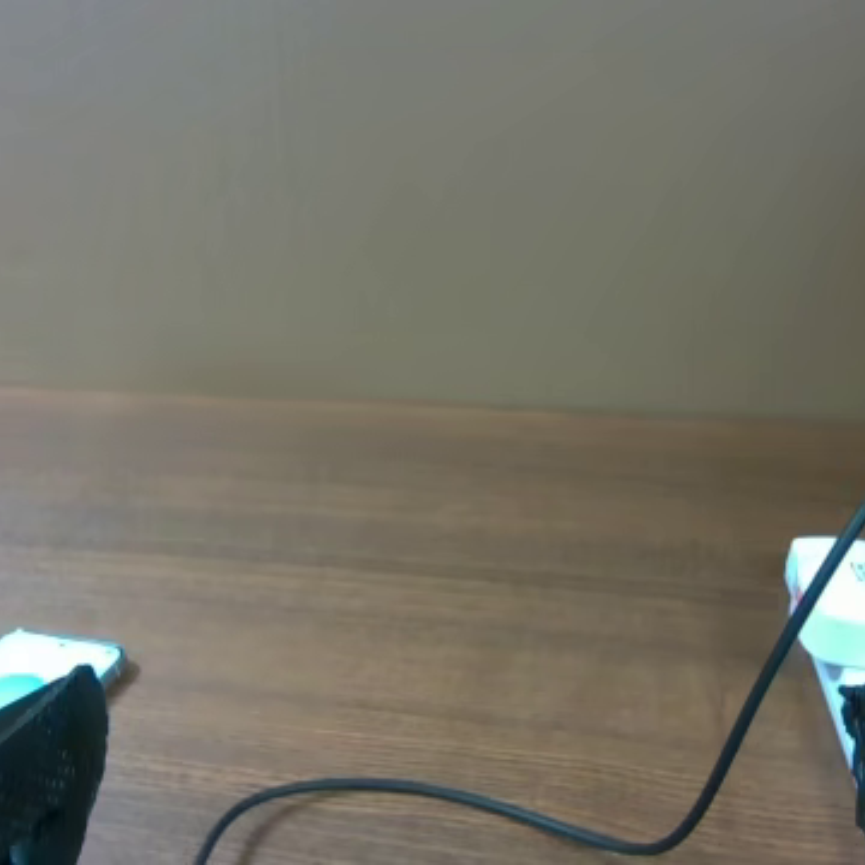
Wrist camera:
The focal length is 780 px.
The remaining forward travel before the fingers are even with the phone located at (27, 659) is 21 cm.
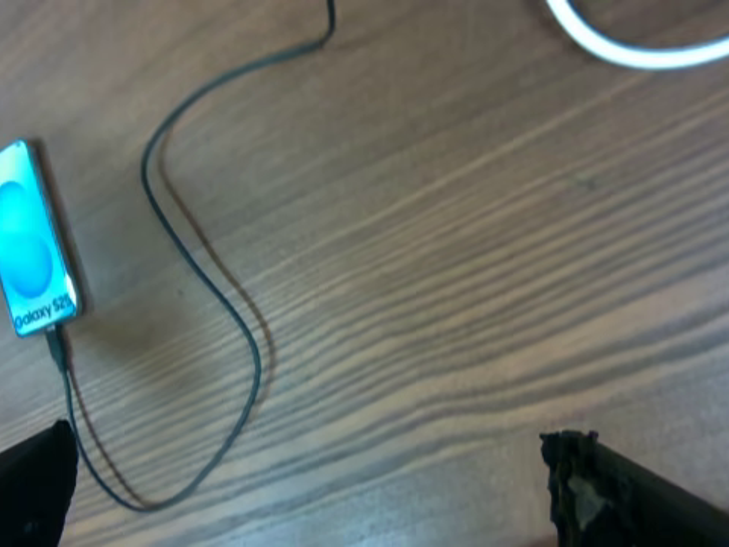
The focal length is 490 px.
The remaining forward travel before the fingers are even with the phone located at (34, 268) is 27 cm.
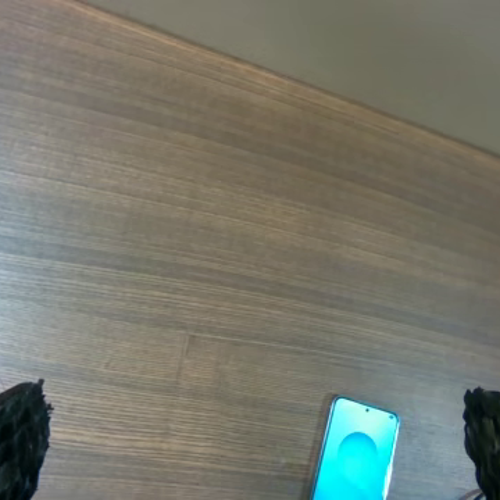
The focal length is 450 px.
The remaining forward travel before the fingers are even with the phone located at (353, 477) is 20 cm.
